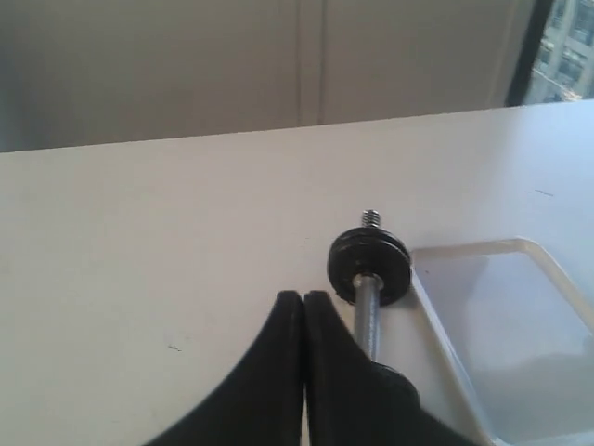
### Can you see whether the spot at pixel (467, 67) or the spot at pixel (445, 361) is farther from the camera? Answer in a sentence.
I'd go with the spot at pixel (467, 67).

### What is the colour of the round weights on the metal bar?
The round weights are black.

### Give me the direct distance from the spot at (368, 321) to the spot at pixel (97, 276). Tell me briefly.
Approximately 33.1 centimetres.

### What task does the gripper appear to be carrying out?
The gripper appears to be approaching the dumbbell, possibly in order to pick it up and place it in the nearby tray.

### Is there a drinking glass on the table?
No, there is no drinking glass on the table.

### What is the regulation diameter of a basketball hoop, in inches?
A regulation basketball hoop has an inner diameter of 18 inches.

